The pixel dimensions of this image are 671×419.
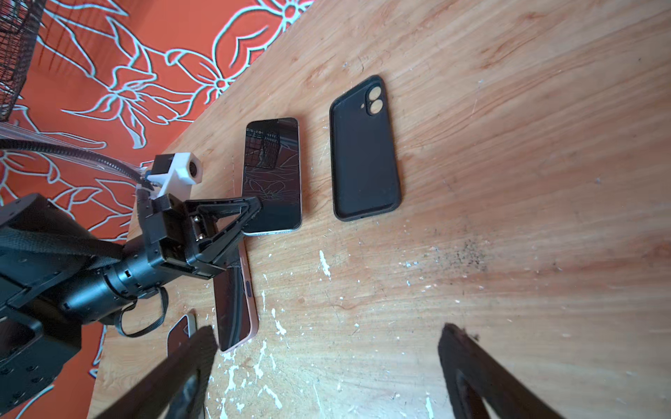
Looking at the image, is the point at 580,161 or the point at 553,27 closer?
the point at 580,161

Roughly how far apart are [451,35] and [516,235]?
19.1cm

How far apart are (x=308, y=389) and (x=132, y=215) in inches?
30.86

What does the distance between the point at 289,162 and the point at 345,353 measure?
0.21 metres

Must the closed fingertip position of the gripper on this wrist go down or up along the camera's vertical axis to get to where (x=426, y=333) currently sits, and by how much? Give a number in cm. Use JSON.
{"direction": "down", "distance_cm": 4.5}

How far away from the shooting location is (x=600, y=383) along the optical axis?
12.8cm

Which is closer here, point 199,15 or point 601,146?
point 601,146

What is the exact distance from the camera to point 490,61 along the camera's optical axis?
205 millimetres

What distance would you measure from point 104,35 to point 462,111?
0.65 metres

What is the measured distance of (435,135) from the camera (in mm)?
218

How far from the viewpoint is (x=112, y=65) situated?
506mm

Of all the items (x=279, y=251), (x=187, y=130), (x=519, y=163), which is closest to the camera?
(x=519, y=163)

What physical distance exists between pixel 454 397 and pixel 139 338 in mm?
627

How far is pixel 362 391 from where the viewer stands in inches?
7.89

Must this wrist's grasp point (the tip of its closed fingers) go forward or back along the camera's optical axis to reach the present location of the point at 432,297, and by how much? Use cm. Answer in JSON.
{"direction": "forward", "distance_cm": 9.2}

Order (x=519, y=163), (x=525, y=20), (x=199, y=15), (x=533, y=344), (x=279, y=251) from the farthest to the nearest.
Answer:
(x=199, y=15)
(x=279, y=251)
(x=525, y=20)
(x=519, y=163)
(x=533, y=344)

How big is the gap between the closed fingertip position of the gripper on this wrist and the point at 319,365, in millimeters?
168

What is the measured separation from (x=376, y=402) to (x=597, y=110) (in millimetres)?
255

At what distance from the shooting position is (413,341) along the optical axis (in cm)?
18.7

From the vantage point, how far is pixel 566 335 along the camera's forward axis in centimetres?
14.0

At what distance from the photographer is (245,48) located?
501mm

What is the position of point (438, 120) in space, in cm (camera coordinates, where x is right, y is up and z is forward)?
(10.3, 7.2, 22.0)

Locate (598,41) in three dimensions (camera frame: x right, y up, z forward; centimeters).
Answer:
(18.9, 10.5, 16.4)

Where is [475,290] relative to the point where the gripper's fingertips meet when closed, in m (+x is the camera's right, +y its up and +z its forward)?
(0.109, -0.010, 0.077)

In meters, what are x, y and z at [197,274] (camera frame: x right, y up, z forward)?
(-0.142, -0.073, 0.256)

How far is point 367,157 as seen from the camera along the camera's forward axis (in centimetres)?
25.2

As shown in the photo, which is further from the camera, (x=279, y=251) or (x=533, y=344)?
(x=279, y=251)
